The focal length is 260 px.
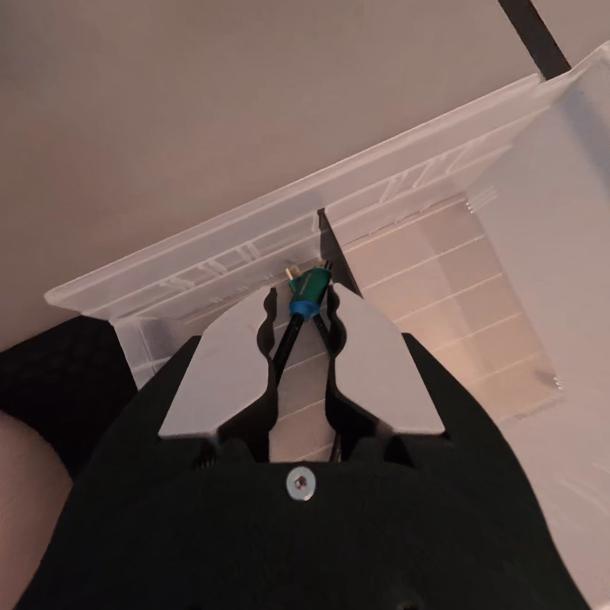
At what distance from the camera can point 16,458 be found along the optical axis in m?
0.175

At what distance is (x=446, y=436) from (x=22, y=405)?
291 mm

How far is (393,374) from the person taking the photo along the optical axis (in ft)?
0.257

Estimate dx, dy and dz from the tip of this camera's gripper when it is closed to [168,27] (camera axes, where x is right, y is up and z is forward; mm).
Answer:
(-122, 243, 86)

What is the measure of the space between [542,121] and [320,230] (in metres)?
0.226

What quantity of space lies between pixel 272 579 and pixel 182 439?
0.114 ft

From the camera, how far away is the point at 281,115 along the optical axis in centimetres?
22.4

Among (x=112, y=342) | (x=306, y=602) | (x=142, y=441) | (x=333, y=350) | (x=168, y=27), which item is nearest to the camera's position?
(x=306, y=602)

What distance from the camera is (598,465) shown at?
0.200 metres

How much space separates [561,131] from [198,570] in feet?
1.137

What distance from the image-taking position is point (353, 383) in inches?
2.96

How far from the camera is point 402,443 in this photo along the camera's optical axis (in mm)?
61

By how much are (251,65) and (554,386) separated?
1.219 feet

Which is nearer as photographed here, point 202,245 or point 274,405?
point 274,405

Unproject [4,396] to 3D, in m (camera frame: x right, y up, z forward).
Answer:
(-0.233, -0.071, 0.199)

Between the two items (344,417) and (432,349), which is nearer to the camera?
(344,417)

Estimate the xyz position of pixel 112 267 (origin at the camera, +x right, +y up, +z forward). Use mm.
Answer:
(-87, 17, 116)

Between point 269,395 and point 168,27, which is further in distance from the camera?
point 168,27

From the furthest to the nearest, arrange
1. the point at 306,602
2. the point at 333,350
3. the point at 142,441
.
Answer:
the point at 333,350 > the point at 142,441 > the point at 306,602

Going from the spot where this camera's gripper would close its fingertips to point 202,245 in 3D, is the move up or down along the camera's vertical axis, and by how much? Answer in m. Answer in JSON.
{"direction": "up", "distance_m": 0.021}

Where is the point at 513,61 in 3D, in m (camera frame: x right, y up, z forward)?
(0.179, 0.209, 0.220)

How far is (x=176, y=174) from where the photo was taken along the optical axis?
225 millimetres

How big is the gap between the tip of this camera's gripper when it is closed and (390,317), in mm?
99

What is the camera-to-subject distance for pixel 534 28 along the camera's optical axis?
0.724ft

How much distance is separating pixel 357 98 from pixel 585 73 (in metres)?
0.193

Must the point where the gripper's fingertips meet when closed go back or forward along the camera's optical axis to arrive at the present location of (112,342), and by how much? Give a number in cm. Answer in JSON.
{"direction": "forward", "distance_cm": 5.4}

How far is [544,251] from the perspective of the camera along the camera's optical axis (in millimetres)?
209
